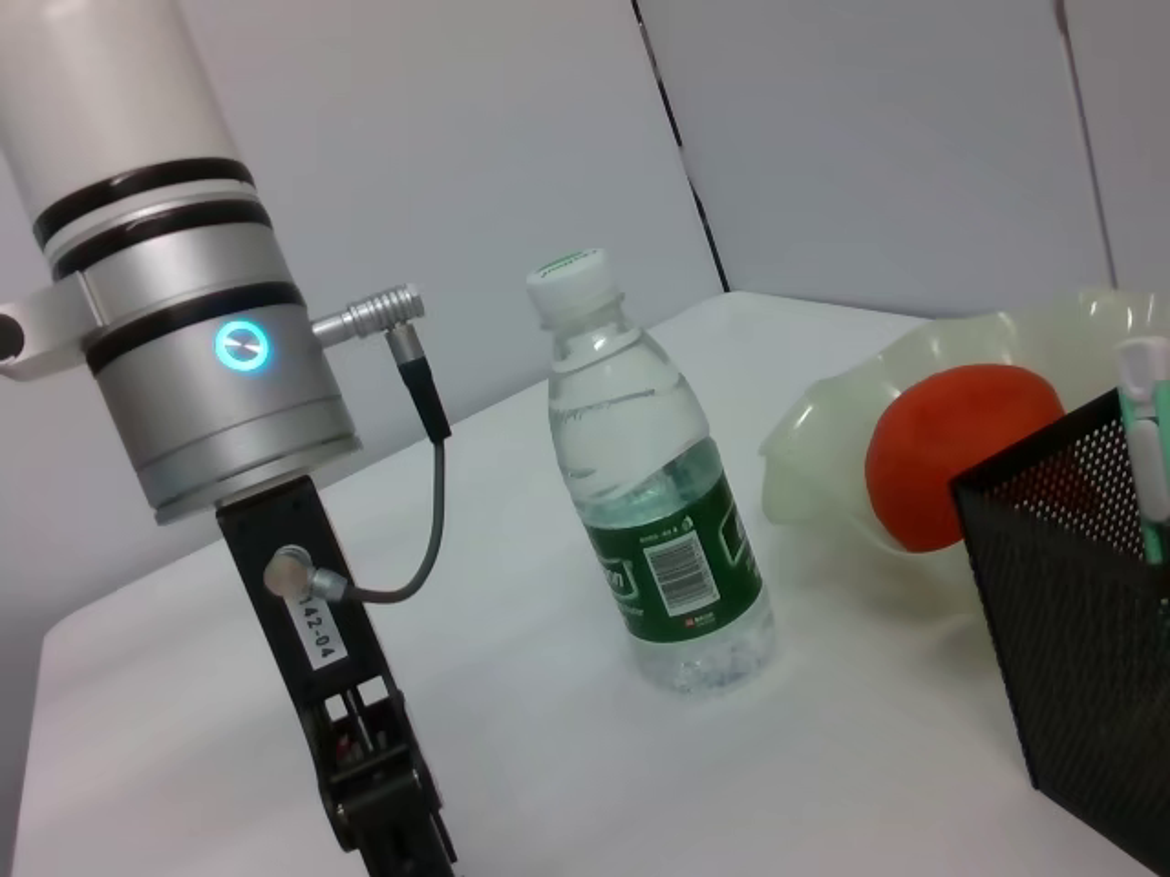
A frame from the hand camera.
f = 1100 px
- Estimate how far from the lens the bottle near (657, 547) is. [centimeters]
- It's roughly 41.1 centimeters from the lens.
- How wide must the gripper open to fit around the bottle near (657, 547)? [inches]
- Probably around 2.3 inches.
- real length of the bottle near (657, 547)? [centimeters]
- About 17.8 centimeters, I think.
